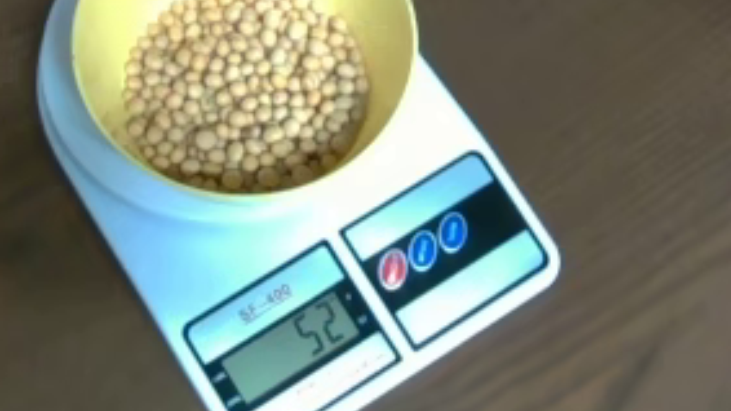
Prompt: Who's farther from the camera here, pixel 47,270 or pixel 698,68?
Response: Pixel 698,68

Prompt: How far does the camera sit from pixel 125,306?
Response: 33.3 centimeters

Prompt: Work out how far pixel 236,96 is from the camera's viewpoint.
Response: 31.5 centimeters

Prompt: What's the distance from my viewpoint to pixel 499,21?
Response: 40.2 centimeters

Prompt: camera to pixel 453,360 distance pls
Response: 34.7 centimeters

Prompt: Pixel 502,143 — depth?
Response: 38.2 centimeters

Prompt: How far do you reckon pixel 125,306 is from pixel 47,270?
Response: 3.6 centimeters

